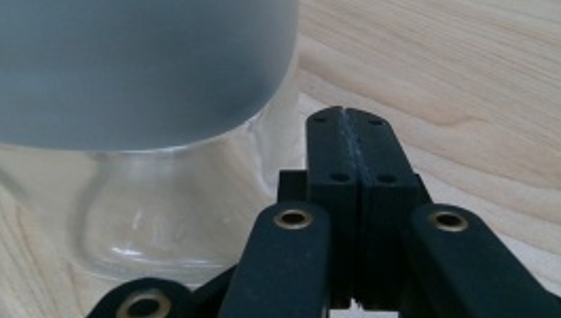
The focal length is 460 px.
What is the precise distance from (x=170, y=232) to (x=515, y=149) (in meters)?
0.125

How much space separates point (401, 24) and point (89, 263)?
0.165 metres

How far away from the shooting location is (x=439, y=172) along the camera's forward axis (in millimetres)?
160

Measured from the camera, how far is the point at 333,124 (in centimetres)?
10.6

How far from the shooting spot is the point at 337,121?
0.354 feet

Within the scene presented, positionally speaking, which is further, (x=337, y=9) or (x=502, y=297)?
(x=337, y=9)

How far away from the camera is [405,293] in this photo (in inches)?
3.12

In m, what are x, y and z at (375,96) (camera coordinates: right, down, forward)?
(0.039, -0.026, 0.185)

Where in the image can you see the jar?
(89,56)

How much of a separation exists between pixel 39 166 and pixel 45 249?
0.029 m

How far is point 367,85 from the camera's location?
0.619 ft

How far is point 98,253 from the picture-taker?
0.488ft

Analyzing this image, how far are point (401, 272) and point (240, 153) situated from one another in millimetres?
99

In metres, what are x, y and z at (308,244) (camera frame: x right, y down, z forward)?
(0.004, 0.012, 0.068)

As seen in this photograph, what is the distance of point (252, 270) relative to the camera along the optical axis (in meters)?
0.063

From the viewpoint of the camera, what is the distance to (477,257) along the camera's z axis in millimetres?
63

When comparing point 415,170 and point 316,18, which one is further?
point 316,18

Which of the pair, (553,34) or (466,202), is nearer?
(466,202)
